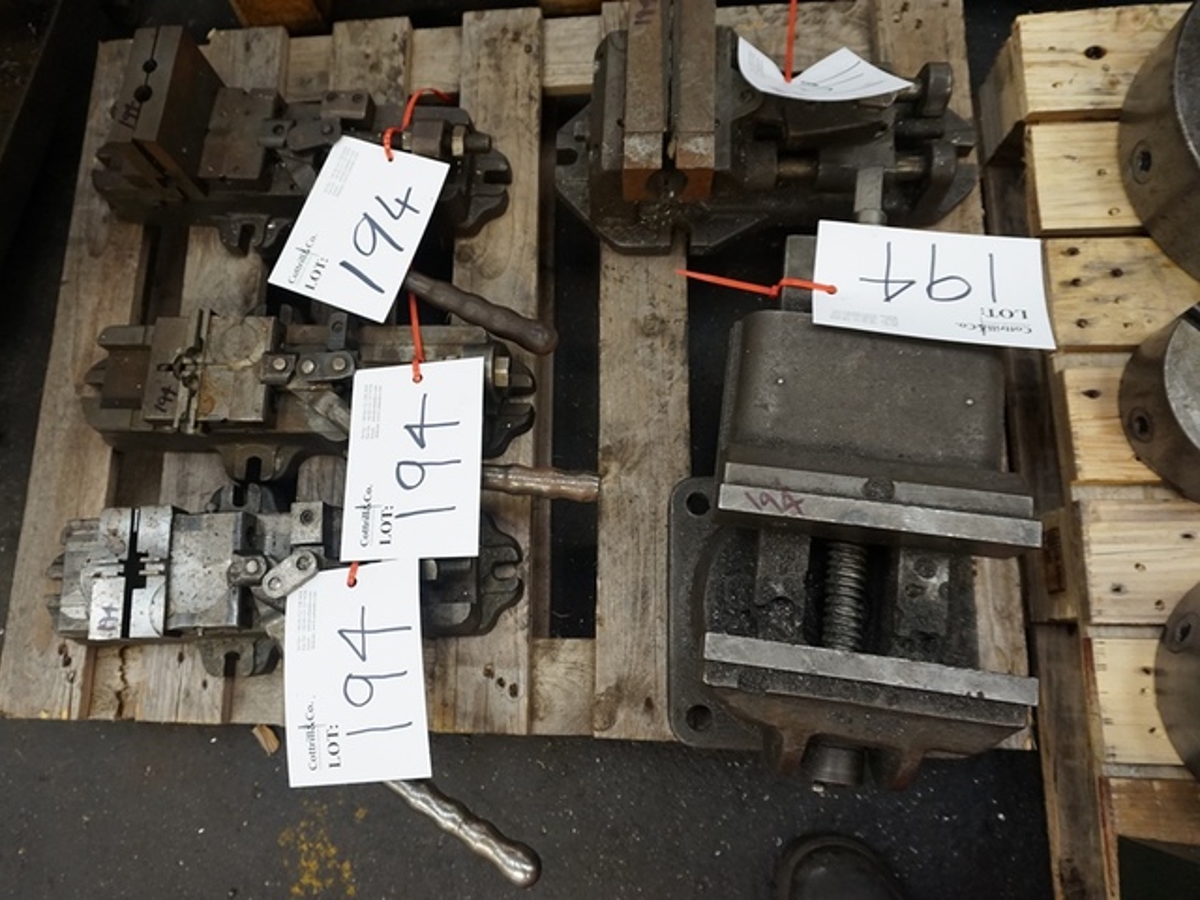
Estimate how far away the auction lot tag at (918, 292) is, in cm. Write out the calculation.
Opposite edges: (813, 276), (1046, 296)
Actual size ~ 13.6 cm
Size in pixels = sqrt((1046 - 813)**2 + (296 - 276)**2) = 234 px
Focal length ~ 900 px
Depth = focal length * actual size / size in pixels = 900 * 13.6 / 234 = 52.3 cm
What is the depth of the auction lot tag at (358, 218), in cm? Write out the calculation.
Opposite edges: (394, 150), (327, 305)
Actual size ~ 11.9 cm
Size in pixels = sqrt((394 - 327)**2 + (305 - 150)**2) = 169 px
Depth = focal length * actual size / size in pixels = 900 * 11.9 / 169 = 63.4 cm
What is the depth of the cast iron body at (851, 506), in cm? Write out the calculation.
Opposite edges: (817, 294), (817, 781)
Actual size ~ 29.4 cm
Size in pixels = 781 - 294 = 487 px
Depth = focal length * actual size / size in pixels = 900 * 29.4 / 487 = 54.3 cm
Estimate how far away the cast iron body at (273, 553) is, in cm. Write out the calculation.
Opposite edges: (49, 565), (518, 600)
Actual size ~ 31.8 cm
Size in pixels = sqrt((518 - 49)**2 + (600 - 565)**2) = 470 px
Depth = focal length * actual size / size in pixels = 900 * 31.8 / 470 = 60.9 cm
